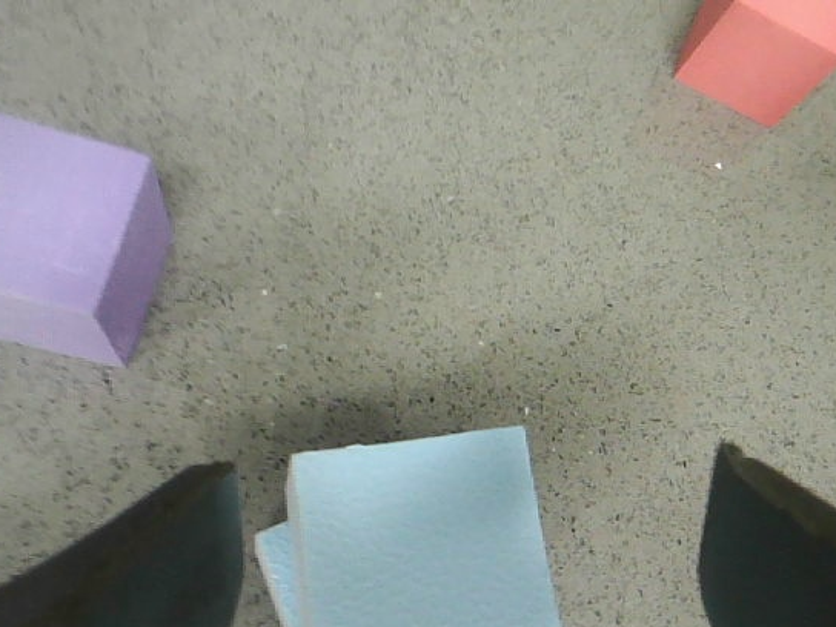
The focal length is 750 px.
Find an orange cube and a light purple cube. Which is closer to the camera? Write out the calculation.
Orange cube: pixel (756, 54), depth: about 38.0 cm
Light purple cube: pixel (74, 215), depth: about 24.5 cm
Comparison: 24.5 < 38.0
Answer: light purple cube
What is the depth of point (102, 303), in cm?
24.3
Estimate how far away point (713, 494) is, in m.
0.11
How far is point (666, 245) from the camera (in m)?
0.38
